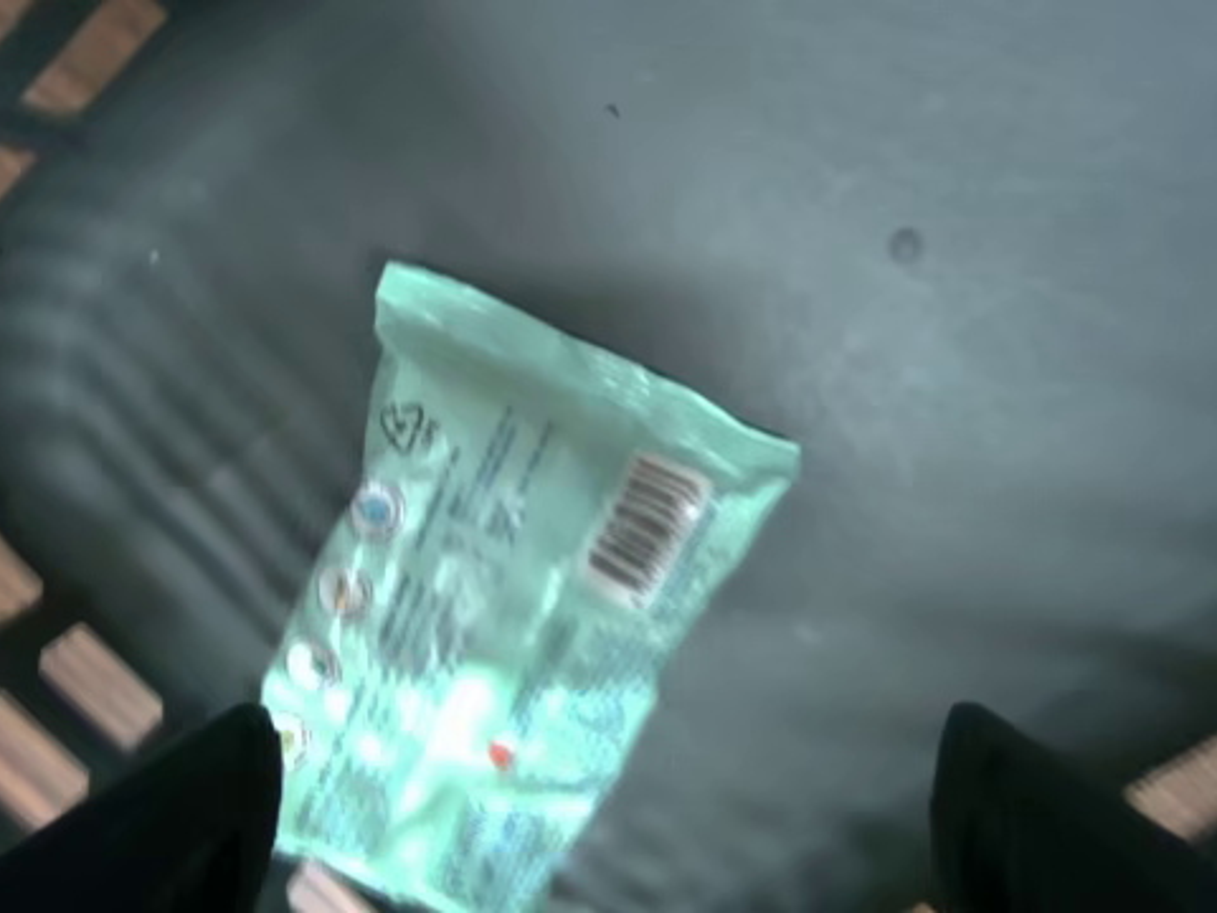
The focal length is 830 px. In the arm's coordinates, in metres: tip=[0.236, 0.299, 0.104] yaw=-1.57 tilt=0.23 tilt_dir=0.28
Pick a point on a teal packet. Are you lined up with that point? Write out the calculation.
Teal packet: at (541, 541)
Going straight down, the gripper lands at: (609, 554)
Gap right in the image ~ -0.013 m
Gap up in the image ~ 0.002 m
Image right, in the arm's axes = (cos(yaw), sin(yaw)) = (cos(-1.57), sin(-1.57)) = (0.001, -1.000)
Image up, in the arm's axes = (-sin(yaw), cos(yaw)) = (1.000, 0.001)
Move = gap right * image right + gap up * image up = -0.013 * (0.001, -1.000) + 0.002 * (1.000, 0.001) = (0.002, 0.013) m
New position = tip + move = (0.236, 0.299) + (0.002, 0.013) = (0.238, 0.312) m
Length of the move = sqrt(0.002**2 + 0.013**2) = 0.013 m
Lined up (within 0.02 m)? 0.013 < 0.02, so yes
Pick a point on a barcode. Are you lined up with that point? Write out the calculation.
Barcode: at (665, 495)
Going straight down, the gripper lands at: (609, 554)
Gap right in the image ~ 0.011 m
Gap up in the image ~ 0.011 m
Image right, in the arm's axes = (cos(yaw), sin(yaw)) = (cos(-1.57), sin(-1.57)) = (0.001, -1.000)
Image up, in the arm's axes = (-sin(yaw), cos(yaw)) = (1.000, 0.001)
Move = gap right * image right + gap up * image up = 0.011 * (0.001, -1.000) + 0.011 * (1.000, 0.001) = (0.011, -0.011) m
New position = tip + move = (0.236, 0.299) + (0.011, -0.011) = (0.247, 0.288) m
Length of the move = sqrt(0.011**2 + (-0.011)**2) = 0.016 m
Lined up (within 0.02 m)? 0.016 < 0.02, so yes
